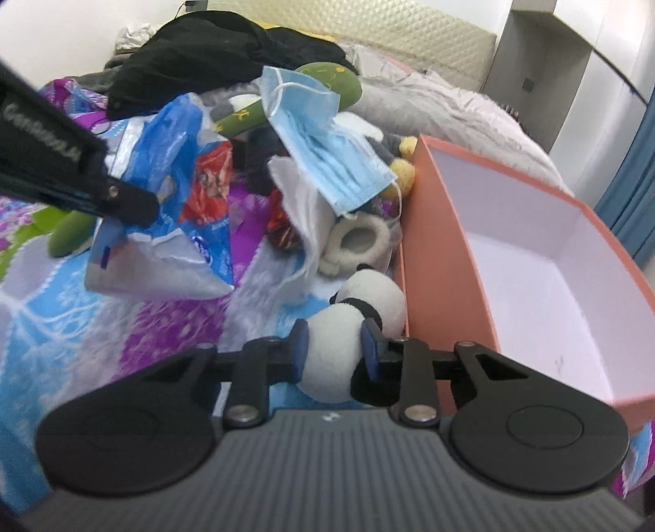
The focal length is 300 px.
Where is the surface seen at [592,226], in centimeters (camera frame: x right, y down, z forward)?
(39.1, -4.1, 33.2)

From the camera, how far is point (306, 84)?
262 millimetres

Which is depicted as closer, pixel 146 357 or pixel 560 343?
pixel 146 357

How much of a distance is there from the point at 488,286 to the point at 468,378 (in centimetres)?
30.6

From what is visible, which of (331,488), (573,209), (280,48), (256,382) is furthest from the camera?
(280,48)

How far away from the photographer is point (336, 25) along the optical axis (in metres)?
1.42

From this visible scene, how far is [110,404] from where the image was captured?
0.05 meters

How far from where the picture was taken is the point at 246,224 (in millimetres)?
326

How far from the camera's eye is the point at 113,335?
0.19 meters

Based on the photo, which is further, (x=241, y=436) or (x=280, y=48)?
(x=280, y=48)

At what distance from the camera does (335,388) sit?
114 millimetres

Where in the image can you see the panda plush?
(348, 327)

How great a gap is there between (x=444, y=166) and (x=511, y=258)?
6.70 inches

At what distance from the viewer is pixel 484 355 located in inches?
3.15

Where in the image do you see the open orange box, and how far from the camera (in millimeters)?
(446,262), 188 millimeters

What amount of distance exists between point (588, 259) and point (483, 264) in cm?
18.6

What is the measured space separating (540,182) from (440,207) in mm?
259

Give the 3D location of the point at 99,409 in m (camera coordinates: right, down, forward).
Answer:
(-0.052, 0.035, 0.046)

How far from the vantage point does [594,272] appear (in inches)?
12.47
